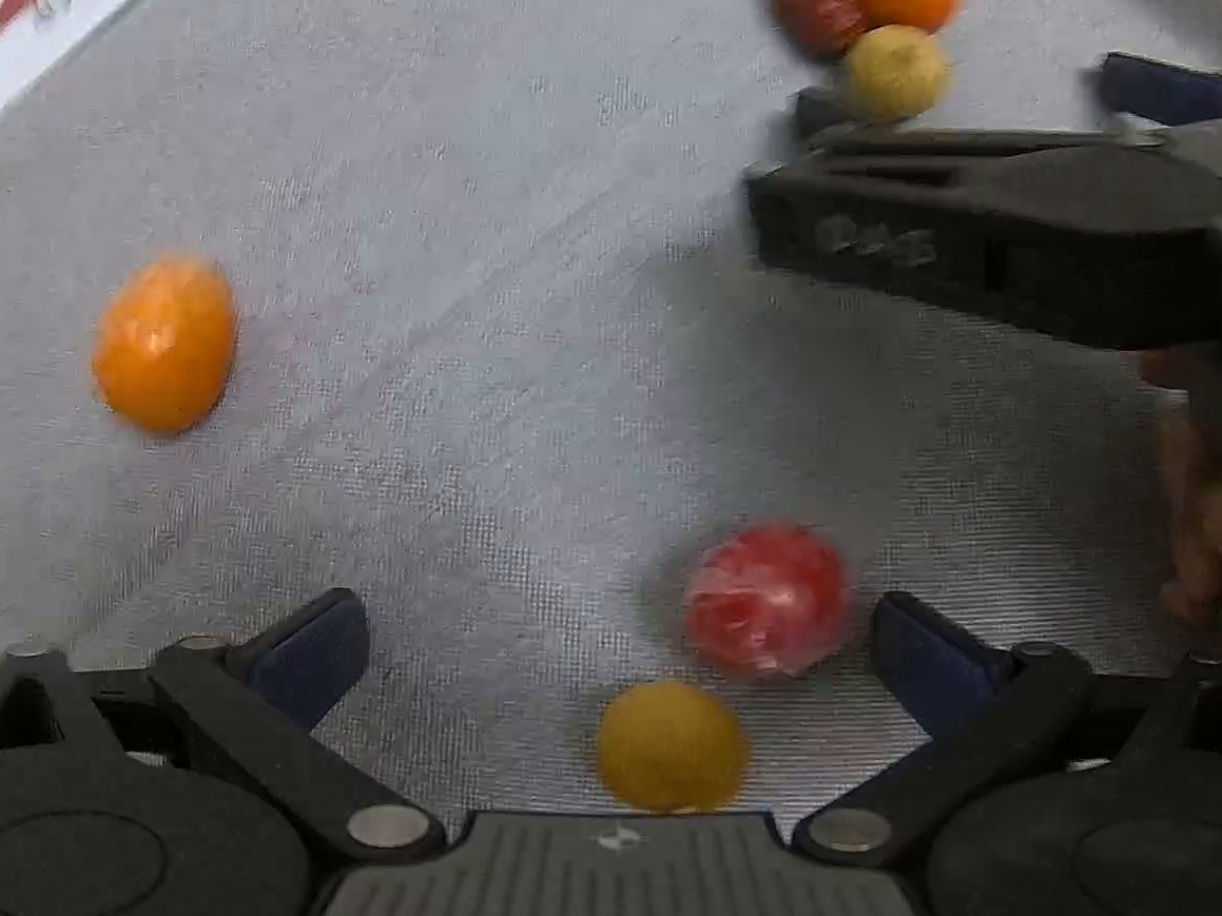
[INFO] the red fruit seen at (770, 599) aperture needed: 2.9 centimetres.
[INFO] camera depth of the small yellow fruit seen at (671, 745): 12.6 centimetres.
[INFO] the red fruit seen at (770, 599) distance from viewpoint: 12.7 centimetres.
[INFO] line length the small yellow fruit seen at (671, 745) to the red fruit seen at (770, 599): 3.1 centimetres.
